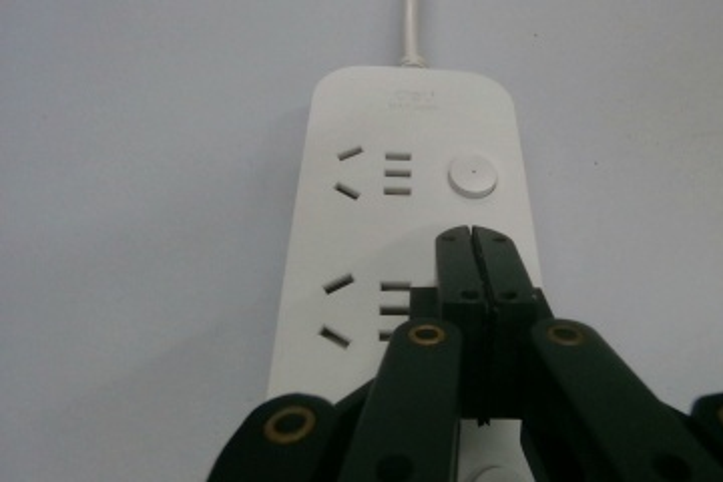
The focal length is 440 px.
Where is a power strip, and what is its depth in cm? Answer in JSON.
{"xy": [412, 163], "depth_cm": 13.0}
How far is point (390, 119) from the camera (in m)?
0.137
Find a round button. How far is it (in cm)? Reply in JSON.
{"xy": [470, 167], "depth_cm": 12.9}
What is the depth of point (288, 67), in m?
0.188
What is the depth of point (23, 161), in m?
0.154
